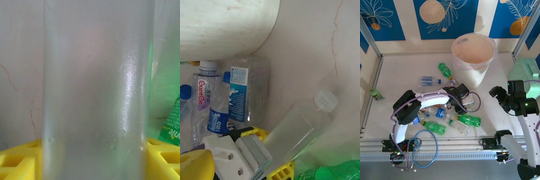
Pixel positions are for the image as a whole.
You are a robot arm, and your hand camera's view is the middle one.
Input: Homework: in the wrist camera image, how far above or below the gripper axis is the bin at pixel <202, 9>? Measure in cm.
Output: Up by 4.8 centimeters
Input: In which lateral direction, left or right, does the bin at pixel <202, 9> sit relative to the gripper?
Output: Left
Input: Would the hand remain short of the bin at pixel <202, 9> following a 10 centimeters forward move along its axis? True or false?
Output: True
